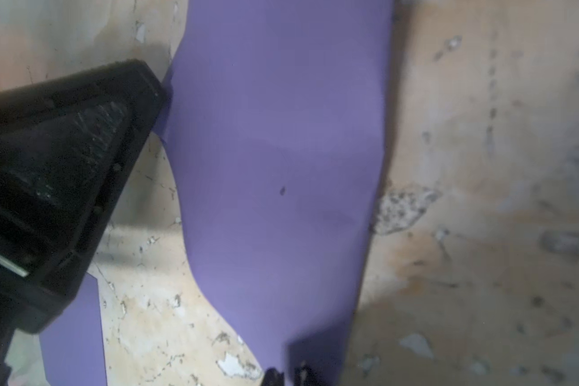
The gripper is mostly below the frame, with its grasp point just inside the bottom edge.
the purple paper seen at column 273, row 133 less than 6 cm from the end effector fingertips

no

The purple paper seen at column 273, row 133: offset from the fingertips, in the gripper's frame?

left: 0.3 cm, up: 6.8 cm and forward: 2.7 cm

